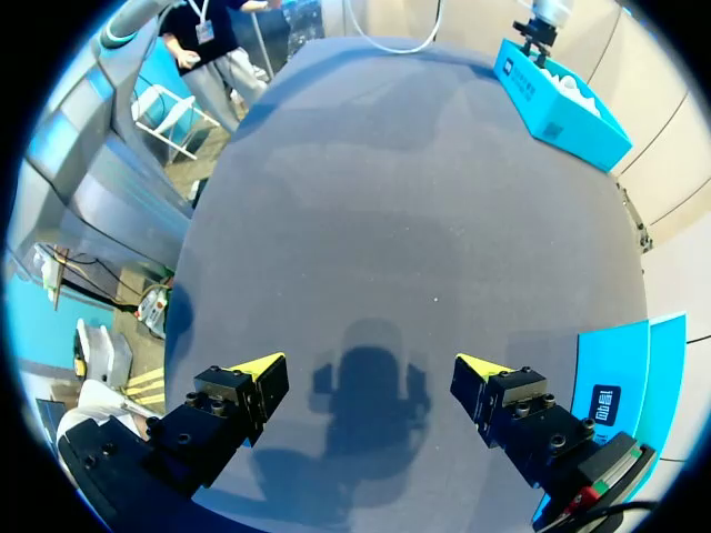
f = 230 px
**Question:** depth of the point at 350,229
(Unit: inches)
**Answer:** 11.7 in

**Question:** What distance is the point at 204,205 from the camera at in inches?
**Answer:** 12.5 in

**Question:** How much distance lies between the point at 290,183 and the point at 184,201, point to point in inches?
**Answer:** 22.4 in

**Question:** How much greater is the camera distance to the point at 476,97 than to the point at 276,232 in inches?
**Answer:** 3.7 in

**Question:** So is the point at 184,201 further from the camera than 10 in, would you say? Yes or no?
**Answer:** yes

